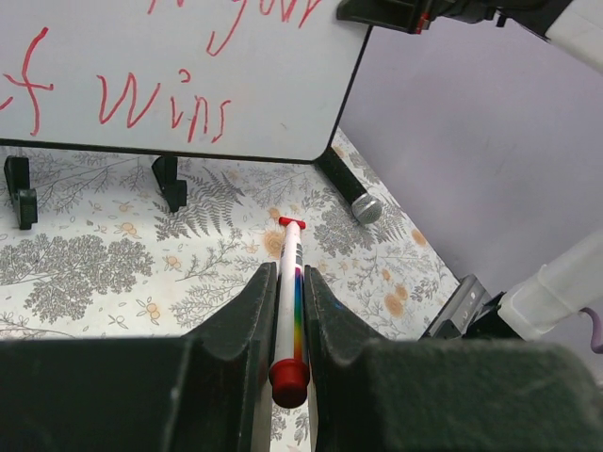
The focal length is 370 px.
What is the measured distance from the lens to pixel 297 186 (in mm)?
612

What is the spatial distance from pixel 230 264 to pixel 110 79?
236 mm

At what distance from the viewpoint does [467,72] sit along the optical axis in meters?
0.69

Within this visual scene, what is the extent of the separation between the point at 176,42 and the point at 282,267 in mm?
248

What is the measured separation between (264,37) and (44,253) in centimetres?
28.4

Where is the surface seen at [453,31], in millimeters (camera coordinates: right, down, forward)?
(298, -370, 682)

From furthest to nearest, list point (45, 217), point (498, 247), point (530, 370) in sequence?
point (498, 247), point (45, 217), point (530, 370)

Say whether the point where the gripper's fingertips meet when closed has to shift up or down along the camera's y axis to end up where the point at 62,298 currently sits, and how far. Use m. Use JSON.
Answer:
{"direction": "down", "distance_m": 0.043}

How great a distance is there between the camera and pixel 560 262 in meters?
0.42

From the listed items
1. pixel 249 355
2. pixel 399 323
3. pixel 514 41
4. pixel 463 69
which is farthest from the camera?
pixel 463 69

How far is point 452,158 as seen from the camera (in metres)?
0.74

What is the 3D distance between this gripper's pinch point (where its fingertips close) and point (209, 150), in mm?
262

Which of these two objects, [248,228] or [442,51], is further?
[442,51]

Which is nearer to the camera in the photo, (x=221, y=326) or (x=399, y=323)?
(x=221, y=326)

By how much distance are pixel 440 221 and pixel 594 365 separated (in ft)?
1.27

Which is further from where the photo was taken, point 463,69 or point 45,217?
point 463,69

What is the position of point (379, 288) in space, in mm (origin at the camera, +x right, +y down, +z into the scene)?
(136, 94, 591)

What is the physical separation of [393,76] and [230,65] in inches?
21.11

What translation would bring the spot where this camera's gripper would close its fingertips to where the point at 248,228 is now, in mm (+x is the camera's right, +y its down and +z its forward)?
(-60, -20, 351)

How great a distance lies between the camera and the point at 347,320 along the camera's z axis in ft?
0.29

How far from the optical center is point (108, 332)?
1.089ft

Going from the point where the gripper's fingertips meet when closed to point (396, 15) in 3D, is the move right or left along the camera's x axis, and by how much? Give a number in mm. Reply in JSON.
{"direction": "right", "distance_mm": 105}

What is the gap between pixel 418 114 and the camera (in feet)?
2.49

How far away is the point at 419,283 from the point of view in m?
0.66

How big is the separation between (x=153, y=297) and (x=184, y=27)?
9.88 inches

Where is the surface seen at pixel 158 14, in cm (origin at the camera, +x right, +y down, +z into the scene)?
(-10.6, -16.9, 28.7)

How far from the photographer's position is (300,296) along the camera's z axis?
0.13 m
